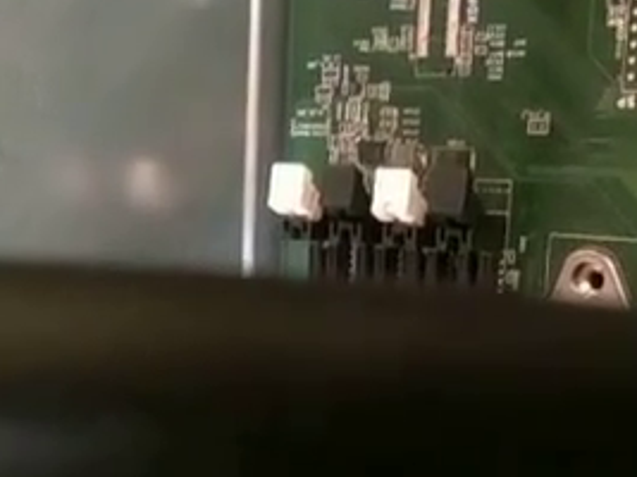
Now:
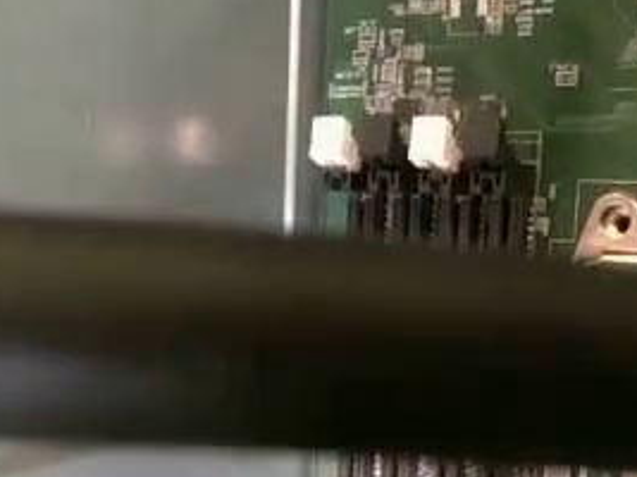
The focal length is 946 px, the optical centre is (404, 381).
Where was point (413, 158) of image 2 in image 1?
[377, 211]
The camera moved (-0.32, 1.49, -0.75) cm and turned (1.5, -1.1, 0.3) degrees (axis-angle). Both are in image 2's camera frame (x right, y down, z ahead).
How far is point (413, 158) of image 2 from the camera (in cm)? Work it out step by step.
In image 1: (377, 211)
Lens distortion: small
Without the rotation = (377, 211) rotated by (-1.5, 1.1, -0.3) degrees = (394, 237)
Parallax in y = 237 - 158 = 79 px
Pixels from centre = 237 - 381 = -144 px
Depth = (focal length * move down - pixels from centre * move ahead) / parallax = (946 * 1.49 - (-144) * (-0.75)) / 79 = (1409.54 - 108) / 79 = 1301.54 / 79 = 16.5 cm
